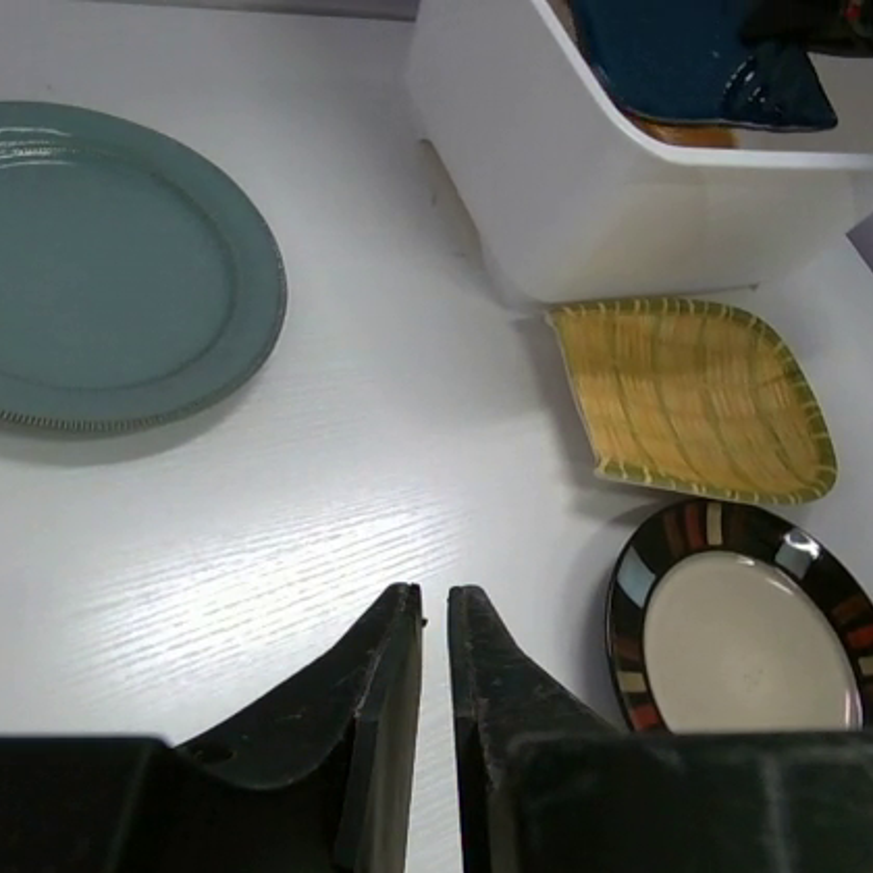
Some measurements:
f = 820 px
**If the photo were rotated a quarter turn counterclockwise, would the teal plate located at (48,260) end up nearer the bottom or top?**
bottom

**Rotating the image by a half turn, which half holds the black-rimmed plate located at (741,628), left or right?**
left

